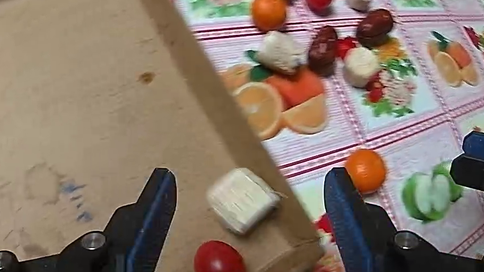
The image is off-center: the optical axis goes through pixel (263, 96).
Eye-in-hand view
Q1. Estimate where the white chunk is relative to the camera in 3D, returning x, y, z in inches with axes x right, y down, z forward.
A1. (-0.2, 2.7, 7.2)

